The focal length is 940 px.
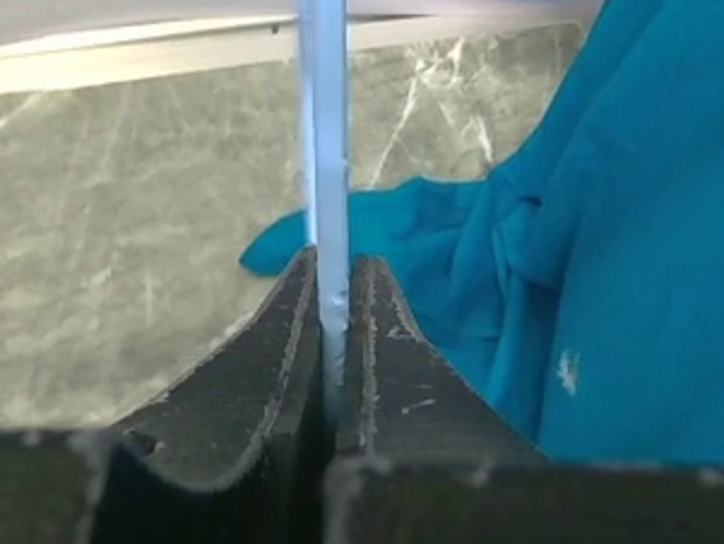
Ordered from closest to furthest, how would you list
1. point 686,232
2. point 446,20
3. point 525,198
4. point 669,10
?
point 686,232 < point 669,10 < point 525,198 < point 446,20

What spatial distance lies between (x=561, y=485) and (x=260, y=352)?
0.072 meters

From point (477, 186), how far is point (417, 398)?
0.482 m

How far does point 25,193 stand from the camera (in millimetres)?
534

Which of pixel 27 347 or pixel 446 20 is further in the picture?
pixel 446 20

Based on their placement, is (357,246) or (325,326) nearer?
(325,326)

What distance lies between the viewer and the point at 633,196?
15.28 inches

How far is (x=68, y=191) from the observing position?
538 mm

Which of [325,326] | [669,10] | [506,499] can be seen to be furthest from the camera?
[669,10]

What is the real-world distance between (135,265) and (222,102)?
11.4 centimetres

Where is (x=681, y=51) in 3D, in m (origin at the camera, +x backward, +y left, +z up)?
(-0.347, -0.122, 0.083)

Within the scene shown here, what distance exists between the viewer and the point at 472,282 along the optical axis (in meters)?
0.528

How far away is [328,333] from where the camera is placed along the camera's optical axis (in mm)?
110

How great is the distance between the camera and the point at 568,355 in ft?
1.414

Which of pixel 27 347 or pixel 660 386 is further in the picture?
pixel 27 347

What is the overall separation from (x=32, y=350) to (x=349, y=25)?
0.275m

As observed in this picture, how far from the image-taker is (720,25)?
0.318 m

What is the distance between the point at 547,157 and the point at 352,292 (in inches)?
16.03

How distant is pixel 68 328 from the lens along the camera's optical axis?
51.6cm

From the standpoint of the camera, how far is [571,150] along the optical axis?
0.447 meters

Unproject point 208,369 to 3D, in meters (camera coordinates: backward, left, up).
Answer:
(-0.098, 0.016, -0.010)

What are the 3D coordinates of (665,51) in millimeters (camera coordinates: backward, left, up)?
(-362, -120, 87)

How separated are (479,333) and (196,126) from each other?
206 mm
